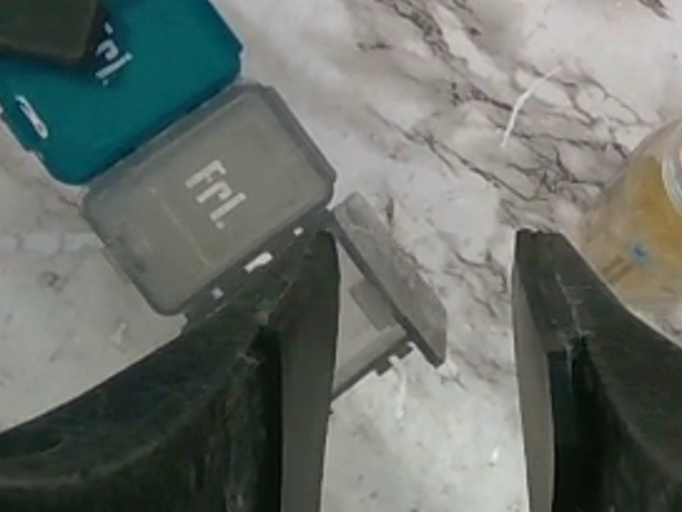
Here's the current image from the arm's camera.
Input: Estimate the camera's range to point x=527, y=69.
Output: Roughly 0.362 m.
Input: depth of point x=216, y=372
Output: Roughly 0.094 m.
Input: Give me the range from the camera to point x=620, y=234.
Output: Roughly 0.298 m.
